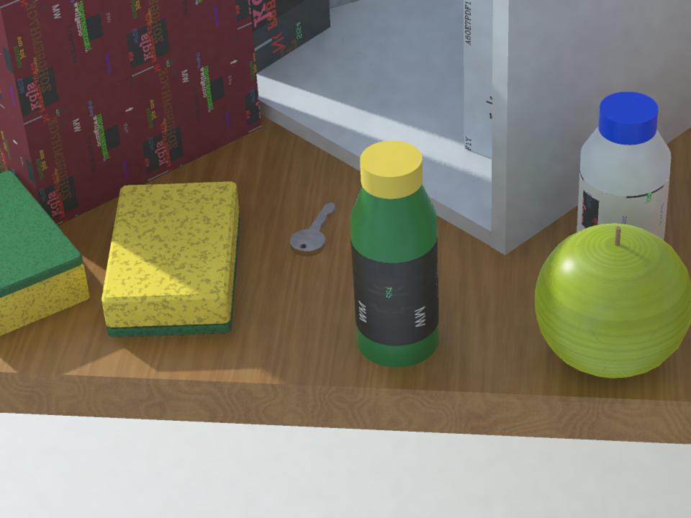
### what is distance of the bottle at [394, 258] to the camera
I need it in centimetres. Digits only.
83.9

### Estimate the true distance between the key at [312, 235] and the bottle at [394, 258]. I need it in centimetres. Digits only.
13.5

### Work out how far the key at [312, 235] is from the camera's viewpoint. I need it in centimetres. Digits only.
96.7

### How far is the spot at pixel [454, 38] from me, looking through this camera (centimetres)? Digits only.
110.8

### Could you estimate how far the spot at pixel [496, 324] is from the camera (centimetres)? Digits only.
90.8

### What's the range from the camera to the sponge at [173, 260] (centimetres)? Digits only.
91.9

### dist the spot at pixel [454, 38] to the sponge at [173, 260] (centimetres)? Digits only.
28.7

